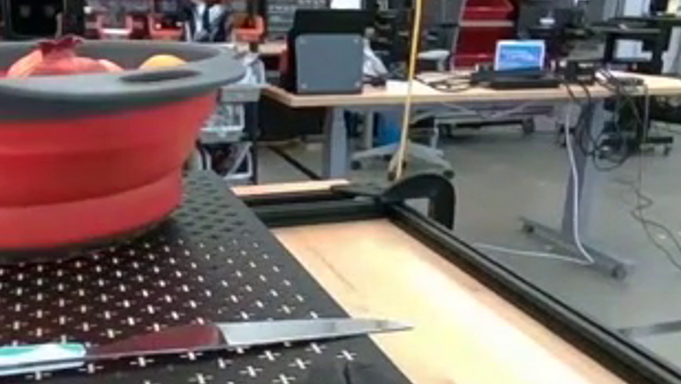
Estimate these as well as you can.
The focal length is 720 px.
Input: Which is closest to the camera between pixel (126, 332) and pixel (338, 166)? Answer in a sentence.
Output: Of pixel (338, 166) and pixel (126, 332), the one nearer the lens is pixel (126, 332).
Input: Camera-wise, pixel (113, 160) or pixel (457, 91), which is closer? Answer in a sentence.
Output: Between pixel (457, 91) and pixel (113, 160), the nearer to the camera turns out to be pixel (113, 160).
Input: I need to know: is the bowl located at (14, 142) nearer the camera than pixel (660, 193) is? Answer yes or no.
Output: yes
Input: Looking at this photo, what's the depth of pixel (274, 323) (metres)? Answer in a sentence.
Output: The range from the camera to pixel (274, 323) is 0.24 m.
Input: What's the camera depth reading for pixel (668, 285) (metres)? Answer in a sentence.
Output: From the lens, pixel (668, 285) is about 3.08 m away.
Input: From the bowl located at (14, 142), how far is pixel (126, 332) (metres)? Answer in a sentence.
Output: The bowl located at (14, 142) and pixel (126, 332) sit about 0.08 m from each other.
